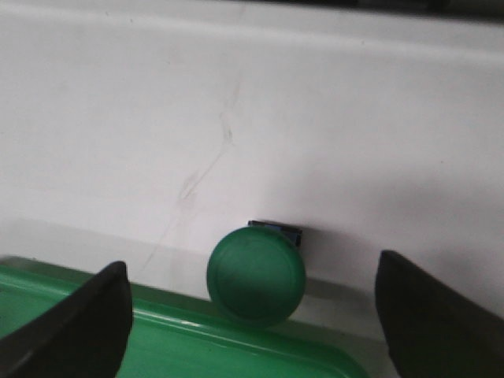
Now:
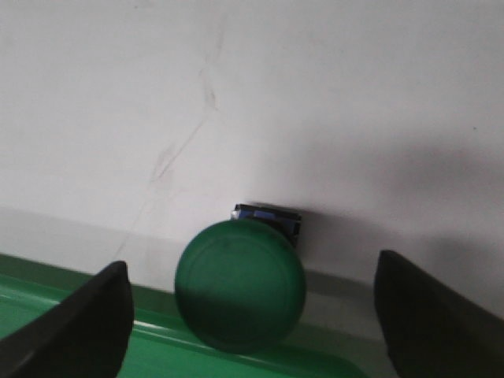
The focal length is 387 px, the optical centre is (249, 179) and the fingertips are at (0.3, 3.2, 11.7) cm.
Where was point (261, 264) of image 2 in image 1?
[272, 258]
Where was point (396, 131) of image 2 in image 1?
[380, 165]
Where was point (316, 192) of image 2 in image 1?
[314, 212]
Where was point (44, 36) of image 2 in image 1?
[91, 83]
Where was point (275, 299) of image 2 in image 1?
[282, 285]
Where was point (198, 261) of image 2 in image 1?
[224, 256]
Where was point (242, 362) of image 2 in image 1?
[251, 350]
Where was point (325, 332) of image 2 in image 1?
[322, 328]
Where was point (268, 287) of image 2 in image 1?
[277, 276]
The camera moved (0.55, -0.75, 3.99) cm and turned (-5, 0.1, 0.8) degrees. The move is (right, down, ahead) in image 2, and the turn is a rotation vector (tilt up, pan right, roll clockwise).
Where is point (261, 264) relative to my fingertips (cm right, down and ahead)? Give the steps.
In image 1: (272, 258)
Lens distortion: small
Without the rotation = (272, 258) rotated by (5, -0.1, -0.8) degrees = (272, 223)
Disparity in y = 223 - 264 = -41 px
Pixels from centre = 223 - 179 = 44 px
Depth = (focal length * move down - pixels from centre * move ahead) / disparity = (387 * (-0.75) - 44 * 3.99) / (-41) = (-290.25 - 175.56) / (-41) = -465.81 / (-41) = 11.4 cm
Right of the camera = (x - centre x) * depth / focal length = (261 - 249) * 11.4 / 387 = 0.4 cm
Down from the camera = (y - centre y) * depth / focal length = (264 - 179) * 11.4 / 387 = 2.5 cm
From the fingertips = (right, down, depth) - fingertips = (0.4, 2.5, 11.4) - (0.3, 3.2, 11.7) = (0.1, -0.7, -0.3) cm
Is that point where the fingertips would close? yes
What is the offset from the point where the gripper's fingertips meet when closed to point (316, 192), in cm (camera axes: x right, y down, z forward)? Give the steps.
In image 1: (314, 212)
Lens distortion: small
Without the rotation = (314, 212) rotated by (5, -0.1, -0.8) degrees = (313, 177)
Disparity in y = 177 - 192 = -15 px
Pixels from centre = 177 - 179 = -2 px
Depth = (focal length * move down - pixels from centre * move ahead) / disparity = (387 * (-0.75) - (-2) * 3.99) / (-15) = (-290.25 - (-7.98)) / (-15) = -282.27 / (-15) = 18.8 cm
Right of the camera = (x - centre x) * depth / focal length = (316 - 249) * 18.8 / 387 = 3.3 cm
Down from the camera = (y - centre y) * depth / focal length = (192 - 179) * 18.8 / 387 = 0.6 cm
From the fingertips = (right, down, depth) - fingertips = (3.3, 0.6, 18.8) - (0.3, 3.2, 11.7) = (3.0, -2.6, 7.1) cm
Is that point where the fingertips would close? no
